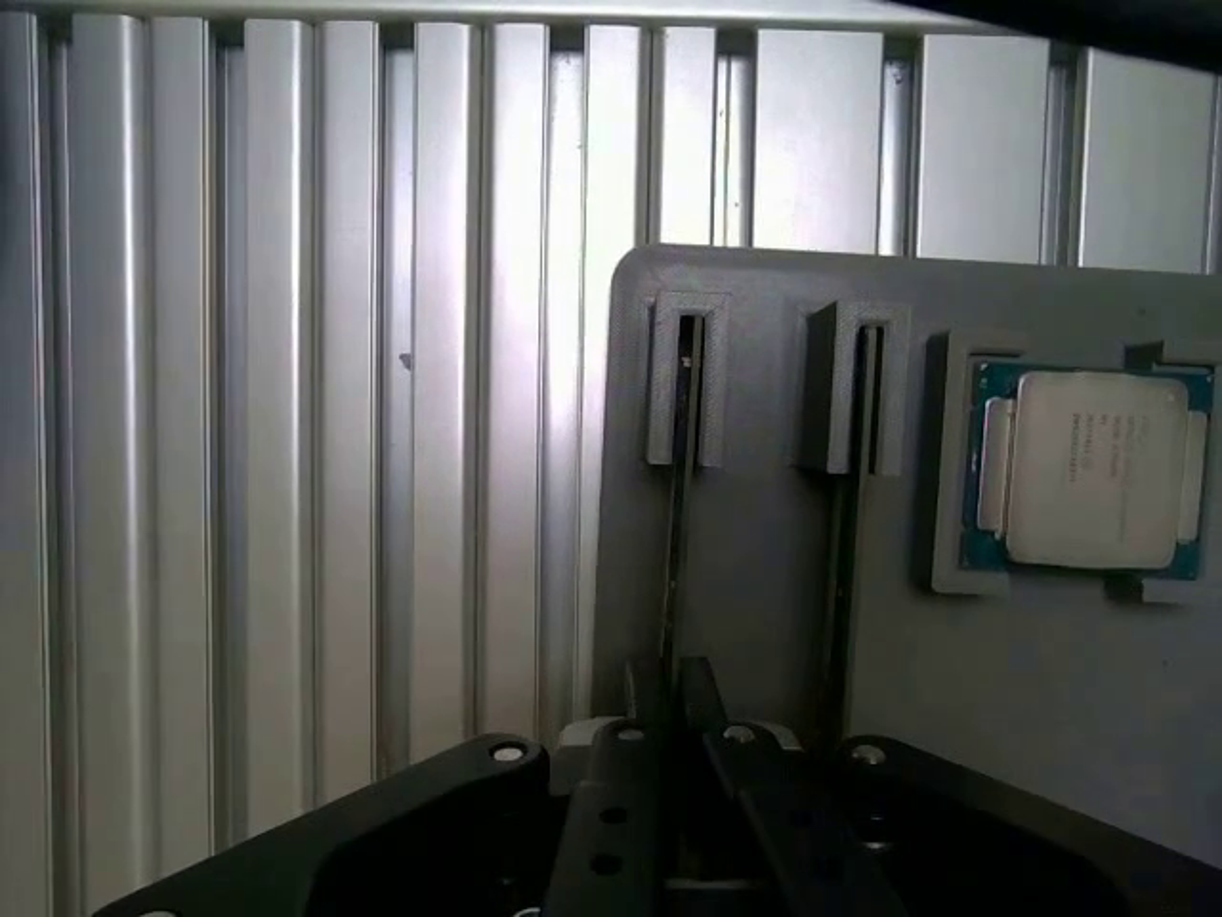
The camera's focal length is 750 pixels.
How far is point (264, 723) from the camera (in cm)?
18.3
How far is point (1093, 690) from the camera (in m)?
0.176
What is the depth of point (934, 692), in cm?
17.6
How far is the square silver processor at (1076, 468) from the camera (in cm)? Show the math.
True span ≈ 4.9 cm
Endpoints: (982, 461), (1200, 478)
Apparent span = √((1200 - 982)² + (478 - 461)²) = 219 px
Distance from the camera = focal length × true span / apparent span = 750 × 4.9 / 219 = 16.8 cm
